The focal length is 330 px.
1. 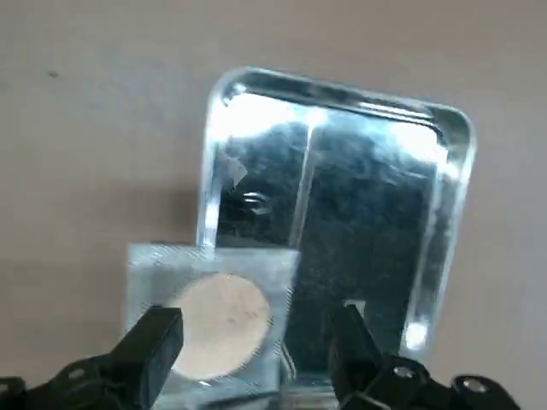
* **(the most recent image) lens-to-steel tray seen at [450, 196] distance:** 27.4 cm
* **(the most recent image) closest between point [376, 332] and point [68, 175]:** point [68, 175]
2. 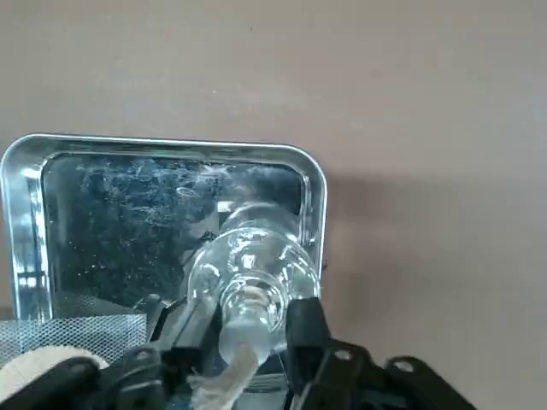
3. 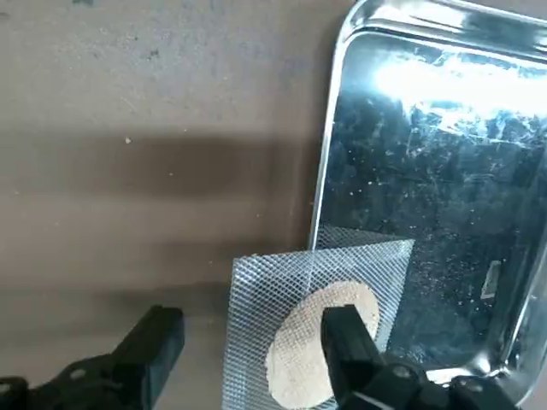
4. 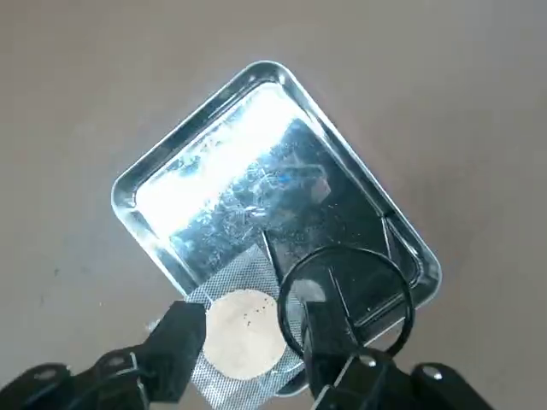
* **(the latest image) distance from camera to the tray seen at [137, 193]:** 32.0 cm
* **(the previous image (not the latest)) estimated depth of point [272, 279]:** 15.8 cm
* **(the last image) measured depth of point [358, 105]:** 30.1 cm
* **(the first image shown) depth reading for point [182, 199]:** 24.3 cm
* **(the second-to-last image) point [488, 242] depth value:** 22.9 cm
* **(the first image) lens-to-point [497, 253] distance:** 30.5 cm
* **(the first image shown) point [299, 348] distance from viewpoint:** 28.3 cm
